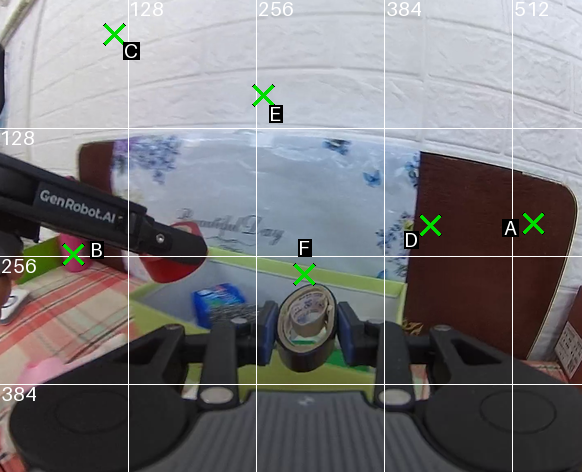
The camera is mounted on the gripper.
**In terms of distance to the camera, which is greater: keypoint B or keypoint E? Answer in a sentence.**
Keypoint B is more distant.

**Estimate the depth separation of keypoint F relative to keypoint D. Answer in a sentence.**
Keypoint F sits 6.5 centimetres further back.

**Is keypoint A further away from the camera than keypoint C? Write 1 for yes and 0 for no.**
0

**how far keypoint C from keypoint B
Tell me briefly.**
Around 45.5 centimetres.

